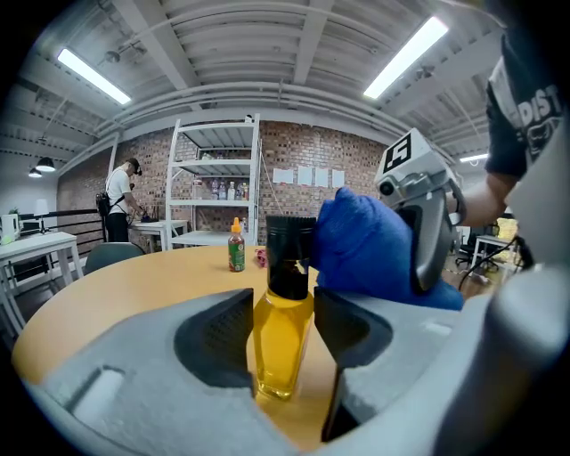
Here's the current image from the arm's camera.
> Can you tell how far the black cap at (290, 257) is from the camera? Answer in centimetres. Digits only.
7.8
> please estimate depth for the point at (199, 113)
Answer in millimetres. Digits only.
1643
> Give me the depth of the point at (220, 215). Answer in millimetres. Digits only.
1892
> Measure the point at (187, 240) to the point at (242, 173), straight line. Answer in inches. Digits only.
44.0
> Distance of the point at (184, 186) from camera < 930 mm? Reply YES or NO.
NO
